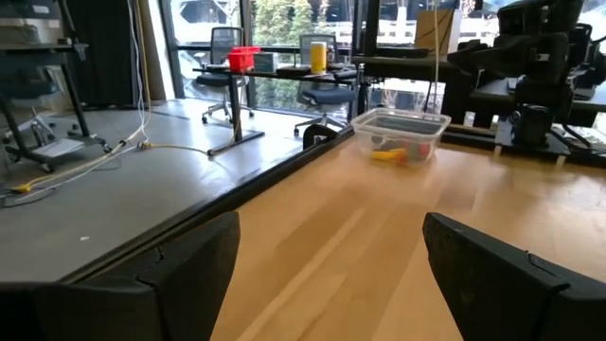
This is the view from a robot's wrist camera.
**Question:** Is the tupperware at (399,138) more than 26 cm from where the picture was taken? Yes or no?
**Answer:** yes

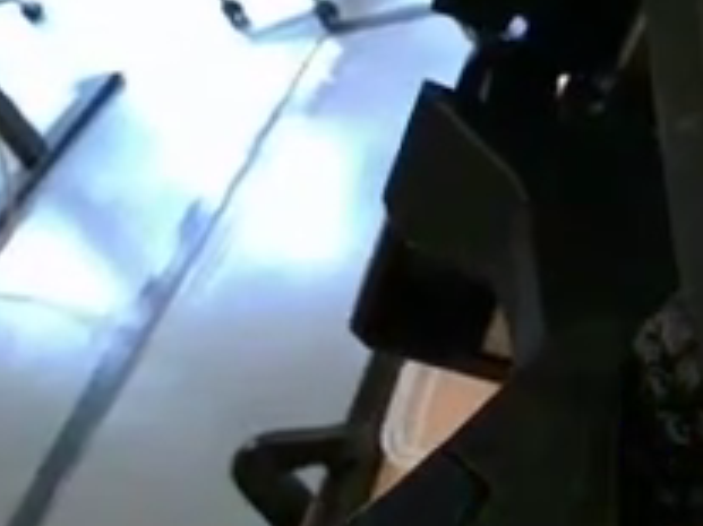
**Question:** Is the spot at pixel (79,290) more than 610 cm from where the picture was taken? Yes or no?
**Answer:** no

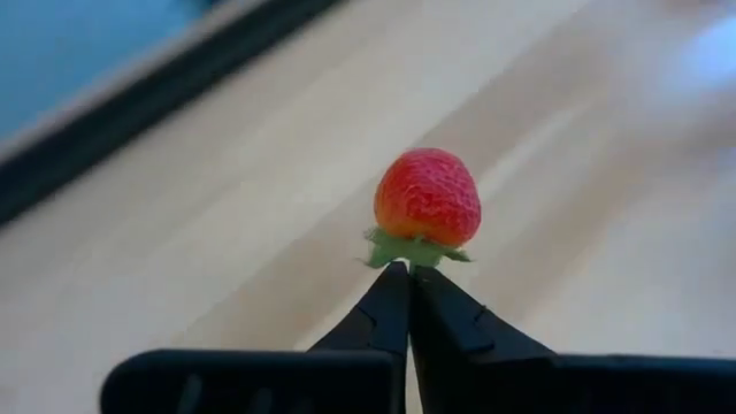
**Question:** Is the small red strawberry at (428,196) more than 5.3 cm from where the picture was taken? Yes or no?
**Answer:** yes

